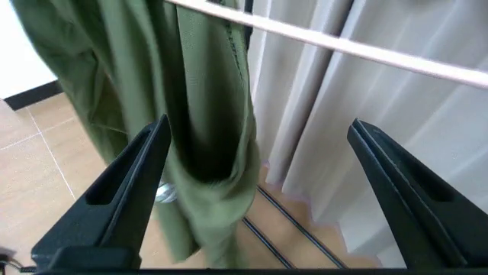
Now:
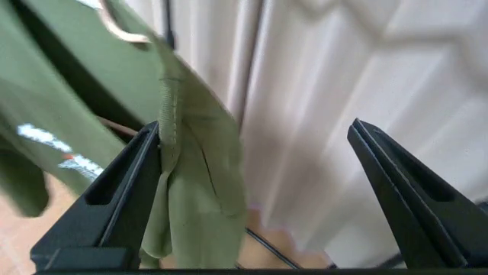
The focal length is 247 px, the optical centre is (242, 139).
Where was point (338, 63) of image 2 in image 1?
[442, 59]
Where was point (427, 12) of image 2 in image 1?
out of view
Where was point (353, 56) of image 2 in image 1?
[465, 53]
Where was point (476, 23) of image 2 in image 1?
out of view
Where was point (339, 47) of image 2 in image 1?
[448, 41]
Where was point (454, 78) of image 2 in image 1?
out of view
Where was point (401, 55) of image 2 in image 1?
out of view
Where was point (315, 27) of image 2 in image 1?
[420, 16]
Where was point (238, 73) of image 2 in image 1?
[312, 63]
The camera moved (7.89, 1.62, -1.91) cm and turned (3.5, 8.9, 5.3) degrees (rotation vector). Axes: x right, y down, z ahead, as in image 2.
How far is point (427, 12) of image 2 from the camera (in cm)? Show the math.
In image 1: out of view, so can't triangulate
Estimated depth ~ 41.0 cm
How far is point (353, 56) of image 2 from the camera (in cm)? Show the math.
In image 1: (465, 53)
Lens distortion: too large to triangulate
Estimated depth ~ 52.0 cm
